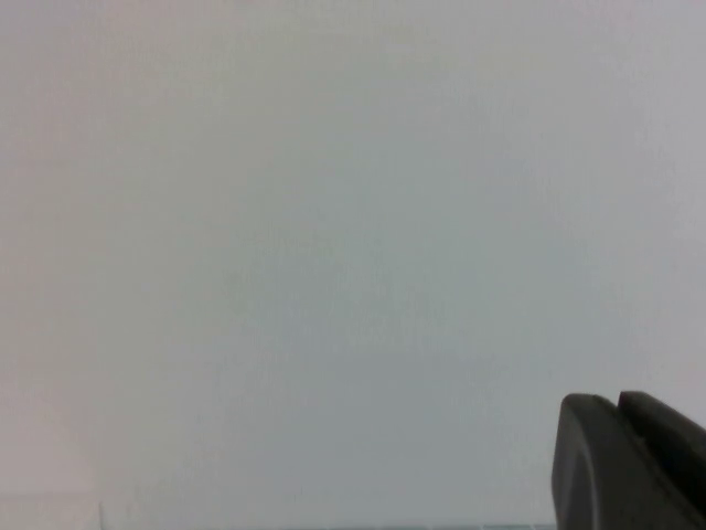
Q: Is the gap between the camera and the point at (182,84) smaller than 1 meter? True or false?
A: true
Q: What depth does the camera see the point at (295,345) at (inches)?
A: 24.3 inches
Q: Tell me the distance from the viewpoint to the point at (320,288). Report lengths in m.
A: 0.608 meters
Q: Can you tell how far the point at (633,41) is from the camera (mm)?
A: 572 millimeters
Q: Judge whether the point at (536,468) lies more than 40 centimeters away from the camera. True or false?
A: true
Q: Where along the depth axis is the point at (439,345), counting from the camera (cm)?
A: 62.8 centimeters
